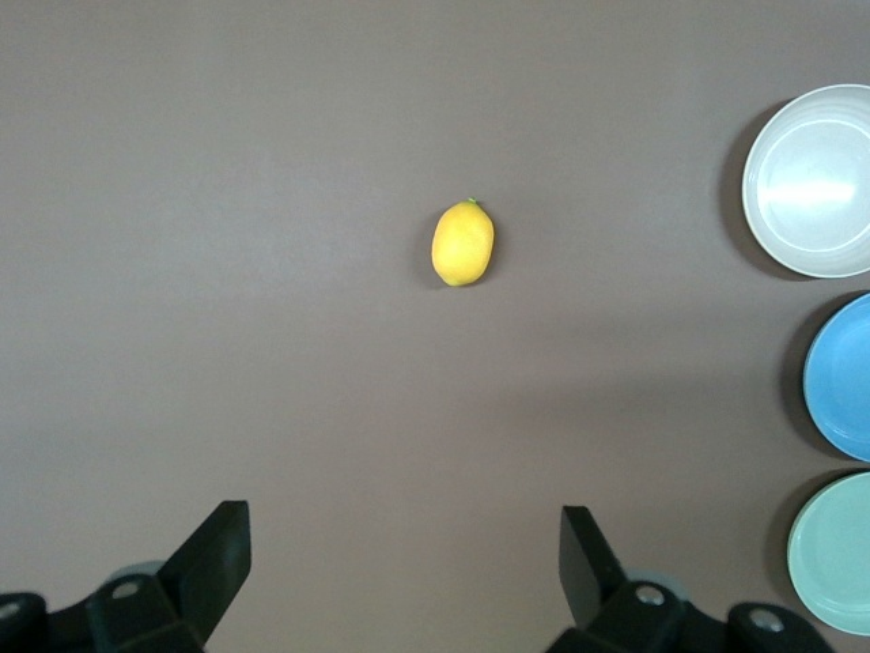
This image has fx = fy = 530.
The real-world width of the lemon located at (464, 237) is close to 60 millimeters.
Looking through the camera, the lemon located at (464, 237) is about 519 millimeters away.
